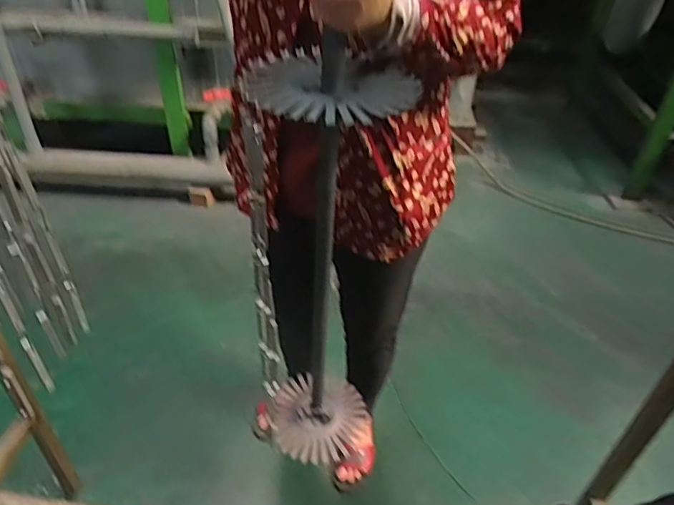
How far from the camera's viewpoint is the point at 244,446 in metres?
1.44

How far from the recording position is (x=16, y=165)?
51.3cm

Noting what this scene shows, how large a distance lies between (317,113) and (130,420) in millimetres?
1308

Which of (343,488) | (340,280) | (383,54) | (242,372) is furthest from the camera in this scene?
(242,372)

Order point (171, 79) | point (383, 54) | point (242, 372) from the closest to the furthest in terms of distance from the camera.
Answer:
point (383, 54) < point (242, 372) < point (171, 79)

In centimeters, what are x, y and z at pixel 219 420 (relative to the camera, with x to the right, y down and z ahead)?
(-34.0, 48.6, 149.0)

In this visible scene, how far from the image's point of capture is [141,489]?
138.7 cm

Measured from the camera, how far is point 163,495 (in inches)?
54.40

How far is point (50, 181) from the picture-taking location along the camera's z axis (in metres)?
2.44

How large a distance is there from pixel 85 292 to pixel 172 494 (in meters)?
0.82

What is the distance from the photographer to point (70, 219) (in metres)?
2.26

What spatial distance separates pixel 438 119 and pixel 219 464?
1.12m

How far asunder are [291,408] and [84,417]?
0.82 meters

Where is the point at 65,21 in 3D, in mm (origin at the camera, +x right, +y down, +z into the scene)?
(-1126, -960, 2140)

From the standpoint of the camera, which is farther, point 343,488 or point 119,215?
point 119,215

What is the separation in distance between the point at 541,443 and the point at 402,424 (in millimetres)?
558

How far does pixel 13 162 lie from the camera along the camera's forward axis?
20.16 inches

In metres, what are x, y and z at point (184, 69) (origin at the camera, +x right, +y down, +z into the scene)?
(-0.675, -0.811, 2.280)

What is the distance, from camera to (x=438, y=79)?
701mm

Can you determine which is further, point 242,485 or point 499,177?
point 499,177

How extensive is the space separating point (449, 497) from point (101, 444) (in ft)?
3.19

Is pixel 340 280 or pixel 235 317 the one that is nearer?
pixel 340 280

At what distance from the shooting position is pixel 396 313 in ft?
3.68
